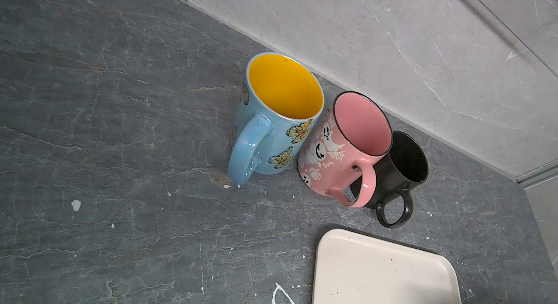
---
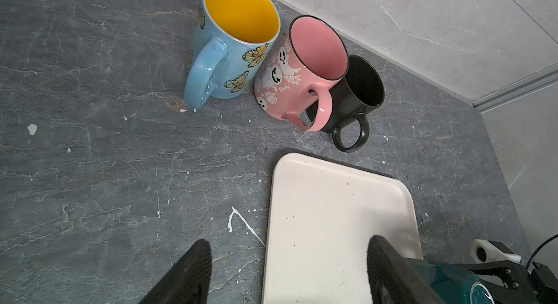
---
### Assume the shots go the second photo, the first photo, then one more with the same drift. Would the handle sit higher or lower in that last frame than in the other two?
lower

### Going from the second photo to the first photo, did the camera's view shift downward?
no

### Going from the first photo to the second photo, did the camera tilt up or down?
down

